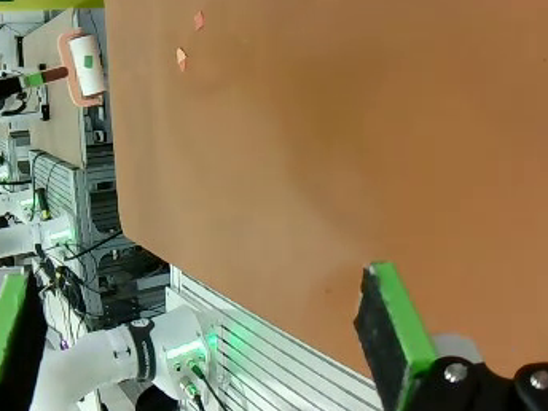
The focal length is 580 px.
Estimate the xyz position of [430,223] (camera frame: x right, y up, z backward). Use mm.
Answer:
(141, -18, -508)

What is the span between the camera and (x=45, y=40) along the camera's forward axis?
222.3 centimetres

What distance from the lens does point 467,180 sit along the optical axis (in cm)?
46.4

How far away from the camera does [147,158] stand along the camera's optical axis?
1065mm

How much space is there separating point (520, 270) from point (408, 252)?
0.13 m

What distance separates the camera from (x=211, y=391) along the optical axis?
1121 mm

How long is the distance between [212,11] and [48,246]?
163.3 centimetres

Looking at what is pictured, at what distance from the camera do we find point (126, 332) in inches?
43.09

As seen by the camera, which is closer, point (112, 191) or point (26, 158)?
point (112, 191)

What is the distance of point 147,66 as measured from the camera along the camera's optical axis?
1.00 meters

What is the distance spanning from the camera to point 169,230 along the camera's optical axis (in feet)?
3.35

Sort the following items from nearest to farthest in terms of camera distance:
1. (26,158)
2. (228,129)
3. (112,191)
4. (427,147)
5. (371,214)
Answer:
(427,147) < (371,214) < (228,129) < (112,191) < (26,158)

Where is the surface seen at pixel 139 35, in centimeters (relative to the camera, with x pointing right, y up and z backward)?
(-24.7, 31.3, -101.4)

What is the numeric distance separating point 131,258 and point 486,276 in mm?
2046

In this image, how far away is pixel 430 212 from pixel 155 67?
637 millimetres

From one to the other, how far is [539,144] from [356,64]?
21.7cm

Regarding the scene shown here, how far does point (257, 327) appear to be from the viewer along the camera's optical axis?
970 mm

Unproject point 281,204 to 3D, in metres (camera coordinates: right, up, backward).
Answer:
(0.009, 0.001, -0.706)

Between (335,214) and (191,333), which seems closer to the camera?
(335,214)

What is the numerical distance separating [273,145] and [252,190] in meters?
0.08

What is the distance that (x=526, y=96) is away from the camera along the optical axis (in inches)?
15.87

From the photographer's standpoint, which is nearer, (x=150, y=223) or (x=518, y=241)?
(x=518, y=241)

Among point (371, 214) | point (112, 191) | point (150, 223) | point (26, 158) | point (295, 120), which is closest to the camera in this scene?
point (371, 214)
